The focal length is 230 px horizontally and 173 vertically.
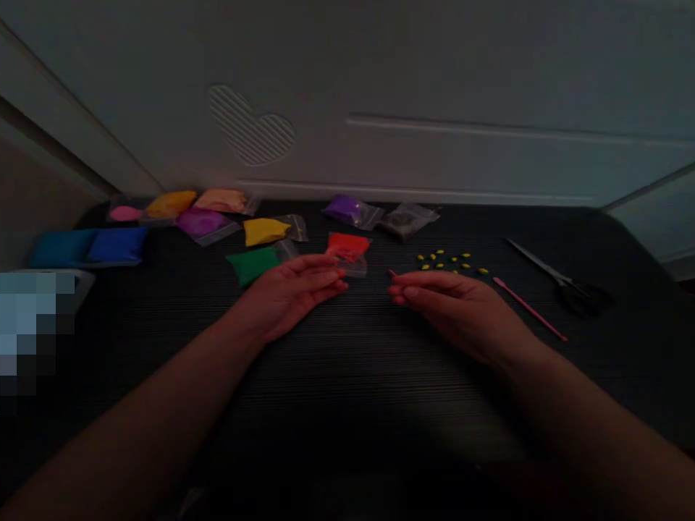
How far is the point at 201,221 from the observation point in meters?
0.290

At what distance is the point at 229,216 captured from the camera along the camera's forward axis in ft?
0.985

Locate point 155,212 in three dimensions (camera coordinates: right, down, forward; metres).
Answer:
(-0.229, -0.077, 0.268)

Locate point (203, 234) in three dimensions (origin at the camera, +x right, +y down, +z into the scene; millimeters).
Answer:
(-179, -42, 280)

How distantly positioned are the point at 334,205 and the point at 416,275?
189 mm

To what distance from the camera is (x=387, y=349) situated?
249 millimetres

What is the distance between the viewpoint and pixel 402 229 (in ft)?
1.012

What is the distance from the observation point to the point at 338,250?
0.278m

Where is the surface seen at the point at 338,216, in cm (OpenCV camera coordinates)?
(-1.2, -7.9, 31.4)

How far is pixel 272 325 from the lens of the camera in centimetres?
19.4

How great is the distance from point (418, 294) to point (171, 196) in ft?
1.073

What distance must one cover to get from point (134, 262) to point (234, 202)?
144 millimetres

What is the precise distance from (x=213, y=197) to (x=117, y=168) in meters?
0.114

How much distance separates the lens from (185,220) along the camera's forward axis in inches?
11.41

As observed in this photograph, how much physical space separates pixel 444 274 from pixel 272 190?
271mm

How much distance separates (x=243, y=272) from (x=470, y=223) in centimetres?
31.7

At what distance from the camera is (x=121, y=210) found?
0.290 m

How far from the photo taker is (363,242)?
29.1 cm
